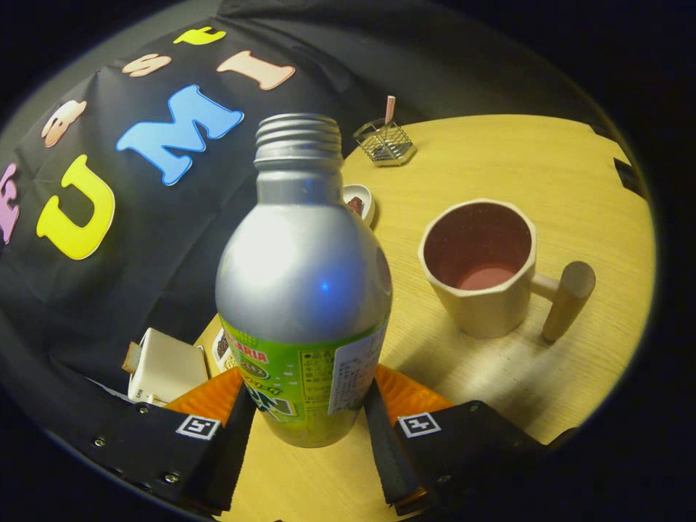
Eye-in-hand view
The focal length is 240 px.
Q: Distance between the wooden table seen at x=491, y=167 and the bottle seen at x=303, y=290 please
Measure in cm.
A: 42.9 cm
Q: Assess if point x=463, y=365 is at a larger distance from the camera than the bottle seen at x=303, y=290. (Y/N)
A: Y
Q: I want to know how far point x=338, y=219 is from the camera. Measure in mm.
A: 77 mm
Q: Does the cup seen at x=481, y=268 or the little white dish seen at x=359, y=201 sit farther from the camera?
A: The little white dish
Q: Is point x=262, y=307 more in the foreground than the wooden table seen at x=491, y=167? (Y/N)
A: Y
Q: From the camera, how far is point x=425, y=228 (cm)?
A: 33.6 cm
